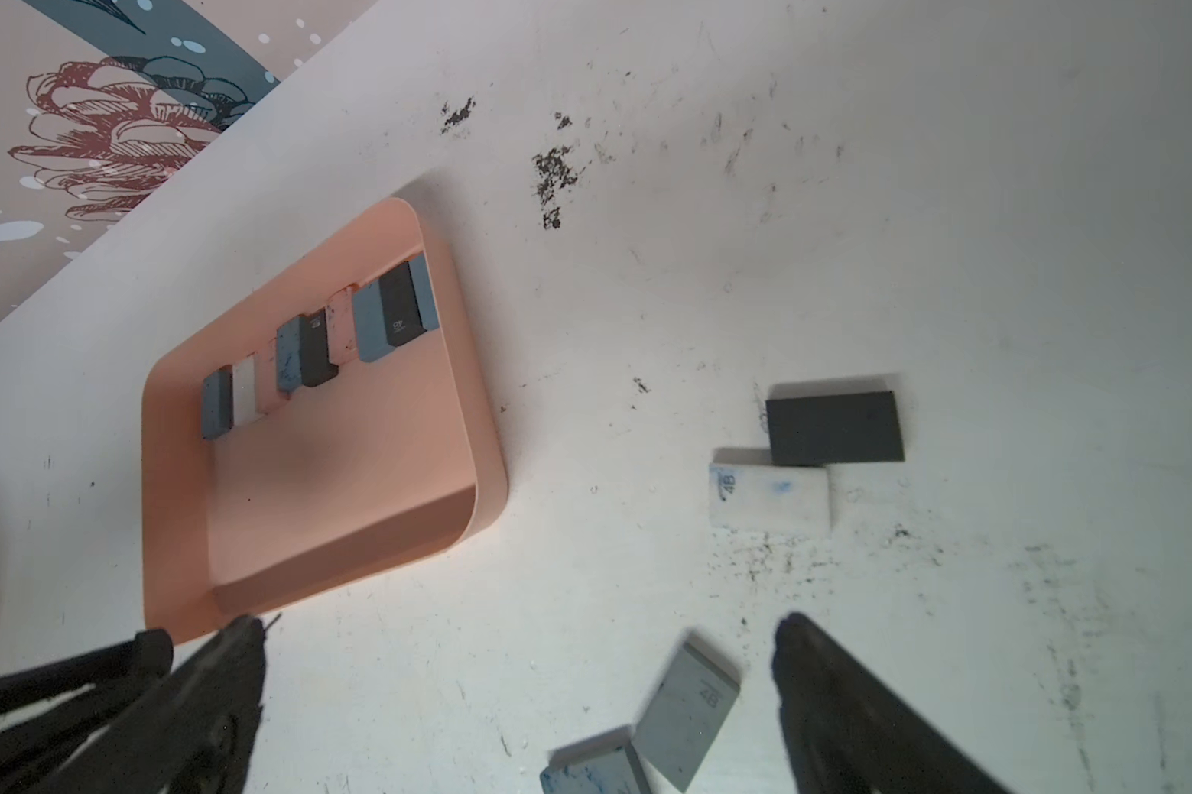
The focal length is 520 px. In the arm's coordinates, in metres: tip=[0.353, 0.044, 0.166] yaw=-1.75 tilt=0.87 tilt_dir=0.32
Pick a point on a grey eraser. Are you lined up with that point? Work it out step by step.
Grey eraser: at (686, 714)
Going straight down, the gripper lands at: (698, 563)
Offset right in the image ~ -0.008 m
Offset up in the image ~ -0.053 m
Image right, in the arm's axes = (cos(yaw), sin(yaw)) = (cos(-1.75), sin(-1.75)) = (-0.178, -0.984)
Image up, in the arm's axes = (-sin(yaw), cos(yaw)) = (0.984, -0.178)
Move = offset right * image right + offset up * image up = -0.008 * (-0.178, -0.984) + (-0.053) * (0.984, -0.178) = (-0.051, 0.017) m
Target = tip + move = (0.353, 0.044) + (-0.051, 0.017) = (0.302, 0.061) m
Length of the move = sqrt((-0.051)**2 + 0.017**2) = 0.054 m
Lined up (within 0.02 m)? 0.054 >= 0.02, so no
